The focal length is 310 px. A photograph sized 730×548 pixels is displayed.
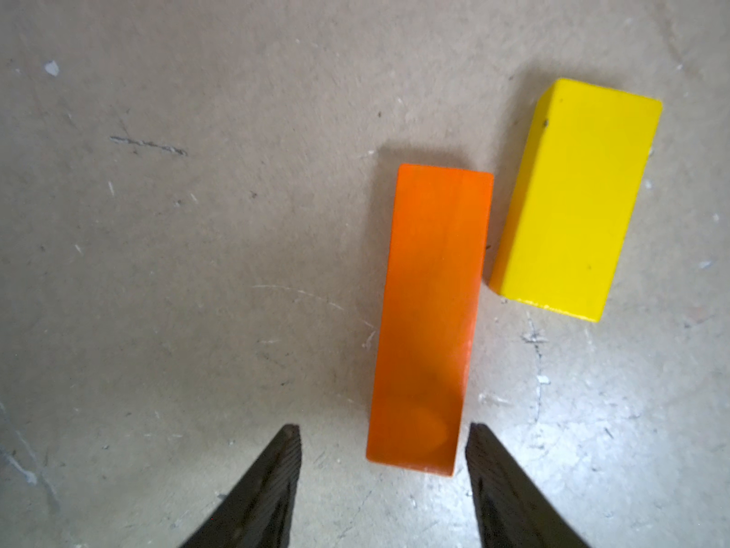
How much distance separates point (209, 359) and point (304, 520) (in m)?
0.069

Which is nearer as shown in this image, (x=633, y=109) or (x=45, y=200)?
(x=633, y=109)

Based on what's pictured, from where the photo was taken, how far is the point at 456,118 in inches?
3.98

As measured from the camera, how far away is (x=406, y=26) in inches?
3.99

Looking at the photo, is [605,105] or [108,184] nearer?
[605,105]

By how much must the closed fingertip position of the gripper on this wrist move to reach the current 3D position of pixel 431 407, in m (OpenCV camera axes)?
(0.014, -0.010, 0.000)

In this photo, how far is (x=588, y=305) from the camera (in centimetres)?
8.5

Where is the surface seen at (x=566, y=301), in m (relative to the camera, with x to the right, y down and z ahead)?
(0.060, 0.007, 0.086)

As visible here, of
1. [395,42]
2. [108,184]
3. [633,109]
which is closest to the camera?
[633,109]

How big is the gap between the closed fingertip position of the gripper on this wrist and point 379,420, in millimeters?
7

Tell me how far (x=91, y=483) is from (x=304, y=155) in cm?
15.3

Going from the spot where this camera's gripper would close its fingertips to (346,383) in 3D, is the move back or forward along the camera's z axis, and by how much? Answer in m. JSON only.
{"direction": "forward", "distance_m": 0.019}

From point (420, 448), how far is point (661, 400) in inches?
3.28

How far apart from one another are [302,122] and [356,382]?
0.294 ft

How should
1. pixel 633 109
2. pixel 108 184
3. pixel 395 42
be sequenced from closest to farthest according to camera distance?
pixel 633 109 → pixel 395 42 → pixel 108 184

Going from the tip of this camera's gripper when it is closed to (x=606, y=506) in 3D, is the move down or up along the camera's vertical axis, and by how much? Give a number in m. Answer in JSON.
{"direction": "down", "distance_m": 0.027}

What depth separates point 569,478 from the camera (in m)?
0.104

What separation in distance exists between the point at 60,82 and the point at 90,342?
0.308ft

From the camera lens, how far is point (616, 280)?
9.6cm

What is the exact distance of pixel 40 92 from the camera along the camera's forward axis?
0.413ft

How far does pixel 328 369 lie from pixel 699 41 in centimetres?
15.7

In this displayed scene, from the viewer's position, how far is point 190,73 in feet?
0.378

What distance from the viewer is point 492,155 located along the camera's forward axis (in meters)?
0.100

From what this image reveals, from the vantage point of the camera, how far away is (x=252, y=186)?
0.376ft

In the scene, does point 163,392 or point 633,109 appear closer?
point 633,109

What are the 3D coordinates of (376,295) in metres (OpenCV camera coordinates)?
(0.004, 0.007, 0.110)

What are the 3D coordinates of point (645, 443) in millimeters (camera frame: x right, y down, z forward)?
(96, 54, 98)
